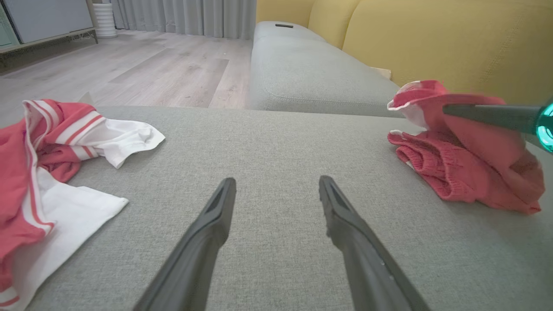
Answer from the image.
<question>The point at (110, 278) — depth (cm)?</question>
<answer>The camera is 15.5 cm from the point at (110, 278).</answer>
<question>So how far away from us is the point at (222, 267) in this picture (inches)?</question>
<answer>I'd estimate 6.7 in.</answer>
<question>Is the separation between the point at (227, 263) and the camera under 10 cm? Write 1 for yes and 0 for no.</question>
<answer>0</answer>
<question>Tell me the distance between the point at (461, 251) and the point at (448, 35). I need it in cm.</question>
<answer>About 78.4 cm apart.</answer>
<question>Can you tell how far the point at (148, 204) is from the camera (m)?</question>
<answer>Roughly 0.207 m.</answer>
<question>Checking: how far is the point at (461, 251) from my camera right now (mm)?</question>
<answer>Close to 202 mm.</answer>
